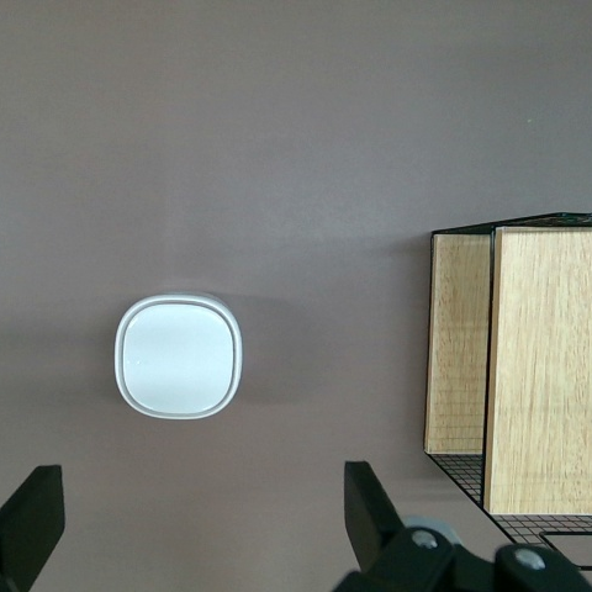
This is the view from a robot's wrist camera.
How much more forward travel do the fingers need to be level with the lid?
about 33.4cm
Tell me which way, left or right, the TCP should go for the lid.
left
